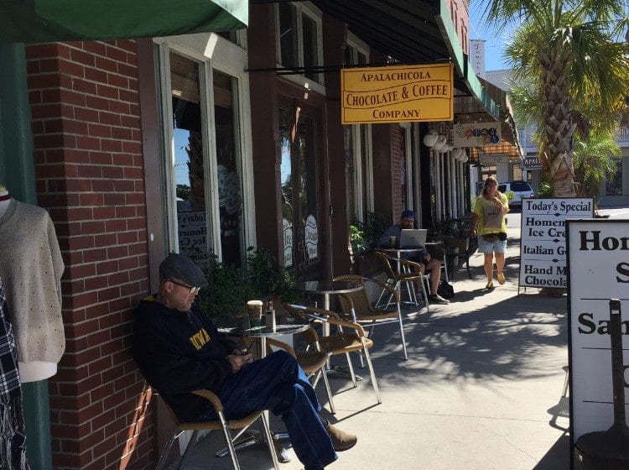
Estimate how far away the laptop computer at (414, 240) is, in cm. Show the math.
Edge pixels: (399, 239), (426, 239)
Actual size ≈ 37.0 cm
Size in pixels = 426 - 399 = 27 px
Focal length ≈ 720 px
Depth = focal length × actual size / size in pixels = 720 × 37.0 / 27 = 986.7 cm
